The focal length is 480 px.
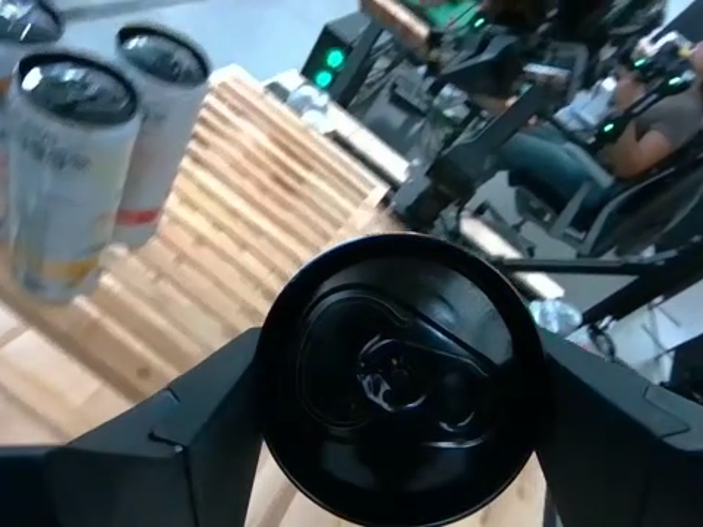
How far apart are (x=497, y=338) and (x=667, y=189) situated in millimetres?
2368

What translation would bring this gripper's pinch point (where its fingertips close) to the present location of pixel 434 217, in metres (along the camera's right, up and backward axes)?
(0.140, 0.103, -0.753)

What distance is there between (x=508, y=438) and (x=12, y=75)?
0.880 ft

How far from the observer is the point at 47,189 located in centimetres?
23.7

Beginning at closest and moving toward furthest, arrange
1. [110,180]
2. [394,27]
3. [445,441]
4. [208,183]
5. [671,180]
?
1. [445,441]
2. [110,180]
3. [208,183]
4. [394,27]
5. [671,180]

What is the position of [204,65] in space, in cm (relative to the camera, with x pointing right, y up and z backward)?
(-8.8, 11.9, -28.4)

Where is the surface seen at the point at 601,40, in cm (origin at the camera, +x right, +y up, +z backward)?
(25.8, 23.1, -48.8)

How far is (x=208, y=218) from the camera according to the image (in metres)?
0.418

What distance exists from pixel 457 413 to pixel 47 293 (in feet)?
0.976

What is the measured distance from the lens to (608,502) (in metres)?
0.070

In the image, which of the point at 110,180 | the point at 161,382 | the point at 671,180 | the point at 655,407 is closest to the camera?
the point at 655,407

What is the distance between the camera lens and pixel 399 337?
0.089m

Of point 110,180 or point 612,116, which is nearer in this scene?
point 110,180

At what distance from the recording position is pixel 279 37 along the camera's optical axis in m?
2.850

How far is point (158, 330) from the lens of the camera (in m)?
0.330

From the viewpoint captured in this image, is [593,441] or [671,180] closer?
[593,441]

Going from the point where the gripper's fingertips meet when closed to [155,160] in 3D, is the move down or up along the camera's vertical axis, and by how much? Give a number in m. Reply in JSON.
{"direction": "up", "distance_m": 0.081}

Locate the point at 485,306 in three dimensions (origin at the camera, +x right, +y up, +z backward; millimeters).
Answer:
(26, -8, -91)

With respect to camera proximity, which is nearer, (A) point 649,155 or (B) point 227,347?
(B) point 227,347

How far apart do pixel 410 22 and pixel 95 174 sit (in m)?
1.660

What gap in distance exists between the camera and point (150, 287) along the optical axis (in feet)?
1.137

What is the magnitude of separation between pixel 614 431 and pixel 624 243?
2411mm

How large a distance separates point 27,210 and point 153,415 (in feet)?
0.789

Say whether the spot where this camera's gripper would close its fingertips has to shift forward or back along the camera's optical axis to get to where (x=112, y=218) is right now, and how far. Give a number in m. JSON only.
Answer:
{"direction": "forward", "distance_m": 0.161}

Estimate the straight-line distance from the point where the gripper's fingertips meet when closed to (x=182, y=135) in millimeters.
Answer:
231

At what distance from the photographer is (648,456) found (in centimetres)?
6.2

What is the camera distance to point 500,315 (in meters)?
0.091
